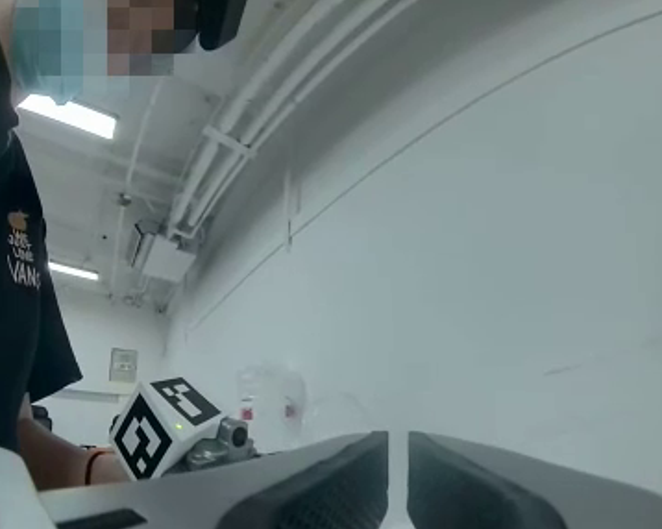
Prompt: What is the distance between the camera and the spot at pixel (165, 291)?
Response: 445.4 cm.

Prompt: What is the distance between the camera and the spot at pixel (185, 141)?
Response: 275.7 cm.

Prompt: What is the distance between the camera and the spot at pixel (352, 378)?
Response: 109.5 cm.

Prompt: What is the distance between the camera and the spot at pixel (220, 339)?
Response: 240.0 cm.

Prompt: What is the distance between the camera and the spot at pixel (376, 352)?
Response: 102.8 cm.

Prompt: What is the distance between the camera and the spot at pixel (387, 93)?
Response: 150.7 cm.

